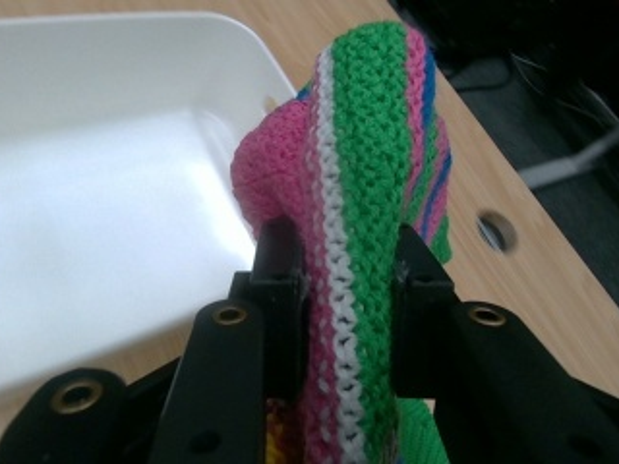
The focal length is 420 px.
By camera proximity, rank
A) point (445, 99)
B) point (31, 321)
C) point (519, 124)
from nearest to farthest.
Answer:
point (31, 321), point (445, 99), point (519, 124)

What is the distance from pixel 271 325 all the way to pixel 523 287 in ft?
1.323

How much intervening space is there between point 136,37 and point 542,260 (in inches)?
16.89

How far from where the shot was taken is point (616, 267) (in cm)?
150.4

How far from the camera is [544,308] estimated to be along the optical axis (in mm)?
415

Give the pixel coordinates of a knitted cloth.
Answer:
(370, 165)

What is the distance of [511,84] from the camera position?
5.933 feet

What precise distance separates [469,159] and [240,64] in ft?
0.913

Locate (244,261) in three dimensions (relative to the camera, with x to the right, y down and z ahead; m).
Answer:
(-0.051, 0.023, 0.325)

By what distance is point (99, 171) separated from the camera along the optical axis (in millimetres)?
315

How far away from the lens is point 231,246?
326mm

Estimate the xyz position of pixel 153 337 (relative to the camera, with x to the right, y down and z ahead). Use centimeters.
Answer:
(-10.4, 7.1, 27.7)

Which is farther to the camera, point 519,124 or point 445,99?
point 519,124

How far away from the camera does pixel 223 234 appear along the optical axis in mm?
328

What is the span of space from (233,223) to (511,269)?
27.8 cm

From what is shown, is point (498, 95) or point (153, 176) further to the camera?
point (498, 95)

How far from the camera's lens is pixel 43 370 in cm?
23.5

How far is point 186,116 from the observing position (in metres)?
0.365
